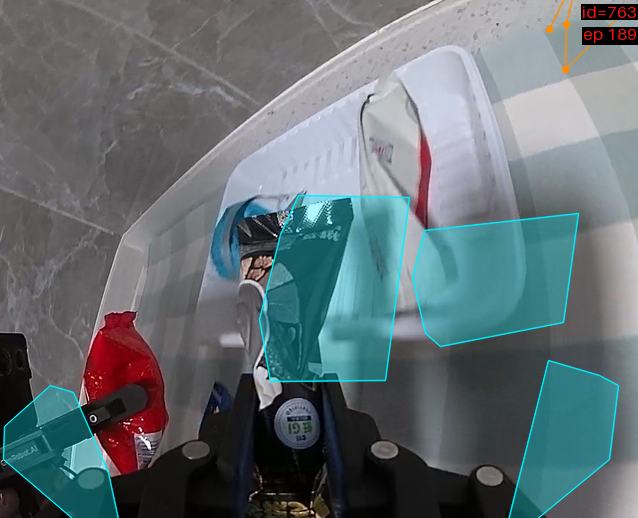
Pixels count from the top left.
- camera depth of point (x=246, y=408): 9 cm
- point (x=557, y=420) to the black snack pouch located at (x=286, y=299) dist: 13 cm
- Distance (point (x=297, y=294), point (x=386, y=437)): 11 cm
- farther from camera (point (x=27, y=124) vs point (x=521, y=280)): point (x=27, y=124)
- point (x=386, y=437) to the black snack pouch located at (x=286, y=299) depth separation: 5 cm
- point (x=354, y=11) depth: 21 cm
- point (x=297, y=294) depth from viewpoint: 12 cm
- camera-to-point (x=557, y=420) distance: 11 cm
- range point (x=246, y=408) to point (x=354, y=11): 26 cm
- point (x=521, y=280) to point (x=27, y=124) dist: 52 cm
